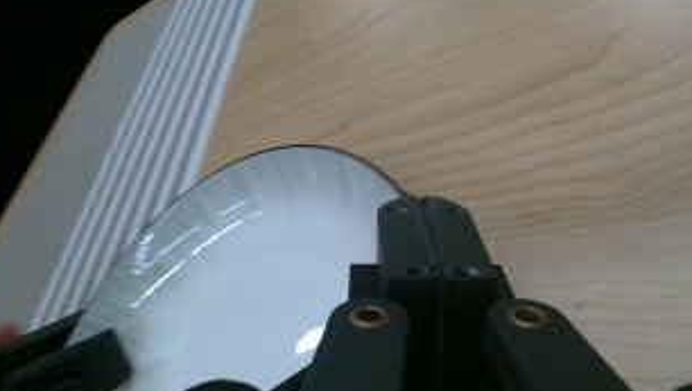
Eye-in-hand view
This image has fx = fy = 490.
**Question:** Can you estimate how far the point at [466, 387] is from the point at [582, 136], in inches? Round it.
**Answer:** Approximately 5 inches

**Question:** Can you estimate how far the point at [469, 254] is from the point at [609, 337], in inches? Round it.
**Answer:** Approximately 3 inches

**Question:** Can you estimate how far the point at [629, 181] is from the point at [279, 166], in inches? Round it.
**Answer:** Approximately 5 inches

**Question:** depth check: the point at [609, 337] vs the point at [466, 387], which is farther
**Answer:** The point at [609, 337]

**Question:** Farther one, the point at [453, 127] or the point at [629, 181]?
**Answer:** The point at [453, 127]

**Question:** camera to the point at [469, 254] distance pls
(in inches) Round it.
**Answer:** Approximately 3 inches

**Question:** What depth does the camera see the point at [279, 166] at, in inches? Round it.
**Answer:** Approximately 8 inches

